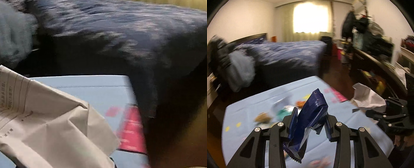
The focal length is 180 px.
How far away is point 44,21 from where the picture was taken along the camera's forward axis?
2.851 feet

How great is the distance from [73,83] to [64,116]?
1.066ft

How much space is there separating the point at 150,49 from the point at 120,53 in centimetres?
10.8

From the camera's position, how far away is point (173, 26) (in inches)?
29.59

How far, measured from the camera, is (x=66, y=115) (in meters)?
0.10

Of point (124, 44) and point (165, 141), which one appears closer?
point (124, 44)

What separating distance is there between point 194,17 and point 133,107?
38.92 inches

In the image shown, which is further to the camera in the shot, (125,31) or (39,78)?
(125,31)

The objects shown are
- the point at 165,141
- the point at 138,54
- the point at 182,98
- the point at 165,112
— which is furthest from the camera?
the point at 182,98

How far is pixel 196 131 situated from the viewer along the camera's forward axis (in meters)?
0.96

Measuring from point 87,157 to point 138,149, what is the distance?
180mm

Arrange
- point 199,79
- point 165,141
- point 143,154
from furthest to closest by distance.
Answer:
point 199,79
point 165,141
point 143,154

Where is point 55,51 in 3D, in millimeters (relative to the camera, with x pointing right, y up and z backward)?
(-240, 172, -897)

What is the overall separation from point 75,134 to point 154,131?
94.6cm

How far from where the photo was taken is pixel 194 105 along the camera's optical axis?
1.18m

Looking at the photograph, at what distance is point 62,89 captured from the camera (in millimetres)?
403

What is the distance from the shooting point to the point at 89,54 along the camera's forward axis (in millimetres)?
741

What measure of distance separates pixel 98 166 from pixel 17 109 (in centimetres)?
6.9

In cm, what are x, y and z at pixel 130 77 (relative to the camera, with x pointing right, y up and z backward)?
(9.4, 2.3, -63.3)

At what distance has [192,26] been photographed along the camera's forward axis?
2.922 ft

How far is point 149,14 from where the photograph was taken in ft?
2.79

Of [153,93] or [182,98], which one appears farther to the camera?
[182,98]

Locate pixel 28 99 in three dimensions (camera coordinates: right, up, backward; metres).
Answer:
(-0.050, -0.010, -0.113)
